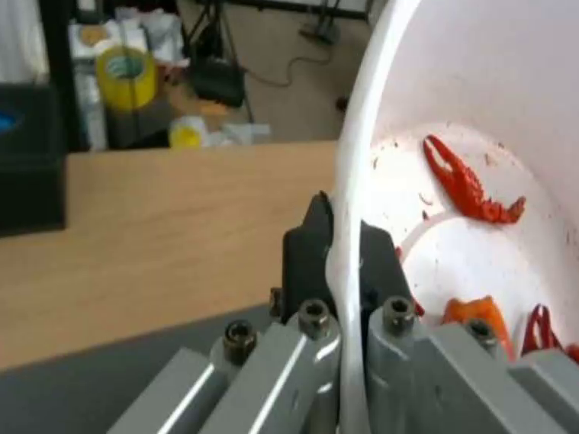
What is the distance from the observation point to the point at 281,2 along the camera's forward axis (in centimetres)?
288.5

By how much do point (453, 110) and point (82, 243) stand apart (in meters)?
0.465

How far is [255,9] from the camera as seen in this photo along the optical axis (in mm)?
2889

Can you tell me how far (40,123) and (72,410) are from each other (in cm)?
26.6

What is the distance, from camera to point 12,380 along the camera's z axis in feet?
1.250

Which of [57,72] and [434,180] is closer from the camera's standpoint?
[434,180]

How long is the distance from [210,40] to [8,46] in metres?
1.660

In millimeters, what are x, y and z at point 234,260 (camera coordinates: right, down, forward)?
(-79, 47, 535)

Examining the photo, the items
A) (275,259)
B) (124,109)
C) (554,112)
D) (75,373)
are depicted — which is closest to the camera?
(554,112)

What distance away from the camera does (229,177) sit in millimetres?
624

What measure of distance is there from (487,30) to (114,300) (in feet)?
1.453

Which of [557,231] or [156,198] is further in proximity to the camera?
[156,198]

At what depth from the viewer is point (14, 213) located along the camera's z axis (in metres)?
0.457

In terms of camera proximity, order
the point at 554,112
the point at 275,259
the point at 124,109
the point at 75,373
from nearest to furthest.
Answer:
the point at 554,112 < the point at 75,373 < the point at 275,259 < the point at 124,109

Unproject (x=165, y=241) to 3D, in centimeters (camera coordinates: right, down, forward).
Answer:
(-17.4, 2.6, 52.3)

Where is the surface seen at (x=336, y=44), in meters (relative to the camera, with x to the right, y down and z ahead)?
(0.373, -1.027, 2.942)

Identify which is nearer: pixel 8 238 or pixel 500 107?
pixel 500 107

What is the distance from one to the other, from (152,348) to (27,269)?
17.5cm

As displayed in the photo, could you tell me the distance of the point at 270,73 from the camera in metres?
2.470

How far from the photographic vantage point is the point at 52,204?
1.534 feet

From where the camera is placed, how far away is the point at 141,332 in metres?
0.443

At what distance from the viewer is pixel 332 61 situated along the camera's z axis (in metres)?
2.790

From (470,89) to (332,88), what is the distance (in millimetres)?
2466
